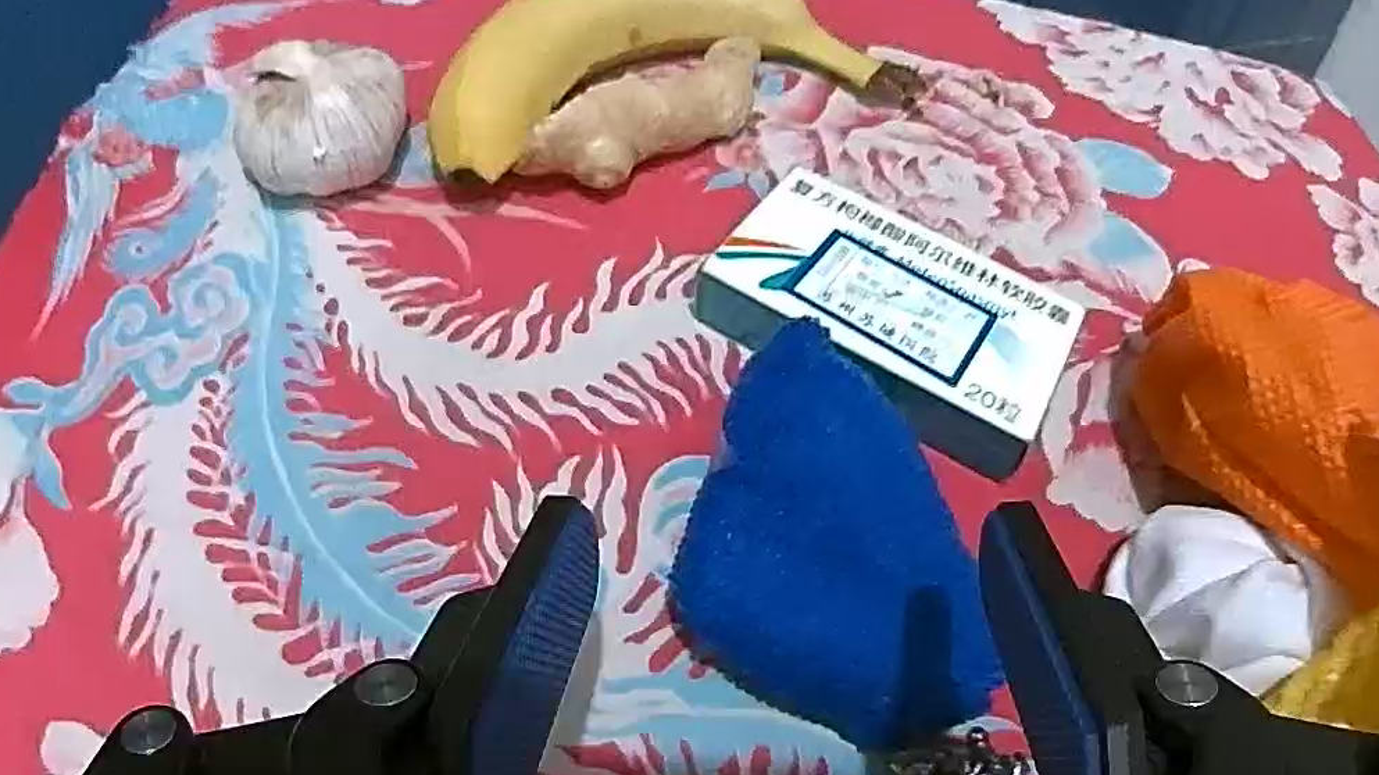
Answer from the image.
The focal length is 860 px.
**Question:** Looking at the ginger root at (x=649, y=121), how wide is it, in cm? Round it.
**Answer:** 3 centimetres

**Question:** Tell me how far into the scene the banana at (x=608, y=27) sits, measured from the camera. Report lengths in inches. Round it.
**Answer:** 10 inches

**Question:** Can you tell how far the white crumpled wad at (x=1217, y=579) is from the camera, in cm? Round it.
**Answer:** 15 centimetres

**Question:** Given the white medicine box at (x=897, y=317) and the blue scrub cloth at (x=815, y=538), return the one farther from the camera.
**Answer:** The white medicine box

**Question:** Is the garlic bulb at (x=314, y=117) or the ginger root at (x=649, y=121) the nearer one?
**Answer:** The garlic bulb

